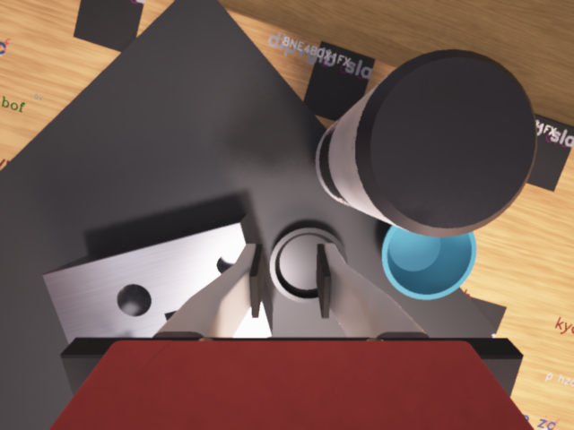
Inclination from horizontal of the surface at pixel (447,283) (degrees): 70
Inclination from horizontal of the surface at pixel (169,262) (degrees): 0
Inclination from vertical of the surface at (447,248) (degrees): 28
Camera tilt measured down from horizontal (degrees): 82
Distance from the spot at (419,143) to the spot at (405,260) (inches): 6
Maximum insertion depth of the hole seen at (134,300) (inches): 1
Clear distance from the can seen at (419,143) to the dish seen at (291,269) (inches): 1
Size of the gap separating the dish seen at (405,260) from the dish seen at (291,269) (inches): 1
